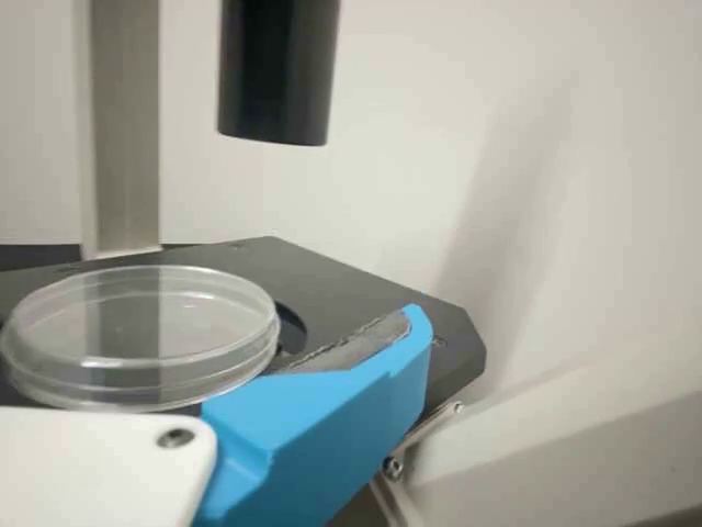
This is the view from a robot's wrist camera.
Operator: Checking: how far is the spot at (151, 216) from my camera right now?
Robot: roughly 31.5 cm
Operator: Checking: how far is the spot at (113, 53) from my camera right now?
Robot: roughly 26.9 cm
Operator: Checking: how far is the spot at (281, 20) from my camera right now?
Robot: roughly 18.3 cm
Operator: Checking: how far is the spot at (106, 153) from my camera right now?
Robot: roughly 28.2 cm
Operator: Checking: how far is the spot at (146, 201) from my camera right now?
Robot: roughly 30.9 cm
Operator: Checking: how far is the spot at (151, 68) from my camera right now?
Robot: roughly 28.7 cm
